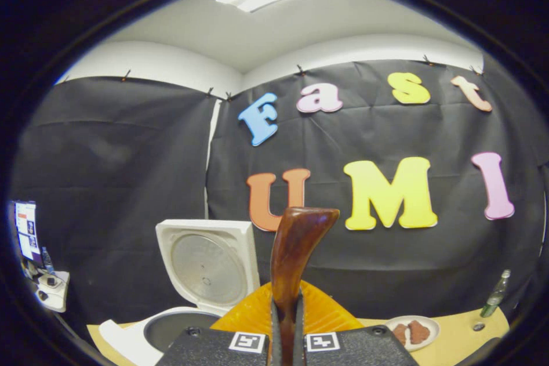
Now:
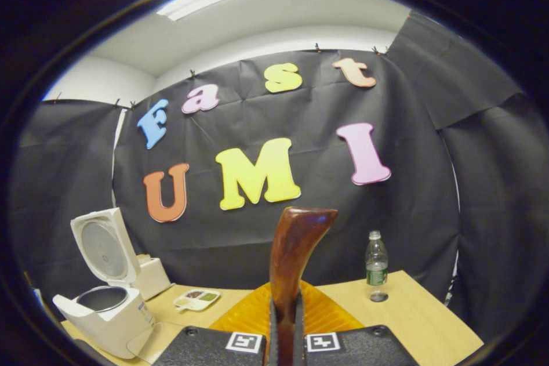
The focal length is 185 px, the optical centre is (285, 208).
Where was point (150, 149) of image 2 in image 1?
[257, 147]
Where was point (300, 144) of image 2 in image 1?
[438, 167]
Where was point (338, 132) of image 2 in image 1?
[473, 159]
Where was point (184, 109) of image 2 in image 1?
[299, 107]
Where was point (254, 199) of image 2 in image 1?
[387, 223]
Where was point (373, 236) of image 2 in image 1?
[504, 275]
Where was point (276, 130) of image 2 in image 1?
[412, 147]
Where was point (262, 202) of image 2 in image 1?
[395, 226]
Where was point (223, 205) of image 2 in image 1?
[349, 224]
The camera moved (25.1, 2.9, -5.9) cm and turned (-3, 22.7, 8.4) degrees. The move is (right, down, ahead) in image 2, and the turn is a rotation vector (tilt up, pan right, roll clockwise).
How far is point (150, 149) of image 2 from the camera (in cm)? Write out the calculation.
In image 1: (257, 147)
Lens distortion: too large to triangulate
Estimated depth ≈ 80.7 cm
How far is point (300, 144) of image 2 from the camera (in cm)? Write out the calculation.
In image 1: (438, 167)
Lens distortion: too large to triangulate
Estimated depth ≈ 74.3 cm
